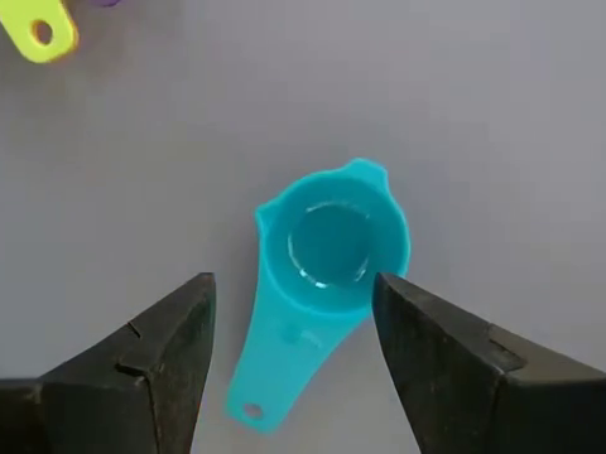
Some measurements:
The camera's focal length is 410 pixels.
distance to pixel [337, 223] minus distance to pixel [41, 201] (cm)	-3.2
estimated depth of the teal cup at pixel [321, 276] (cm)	20.5
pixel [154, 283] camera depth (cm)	23.0
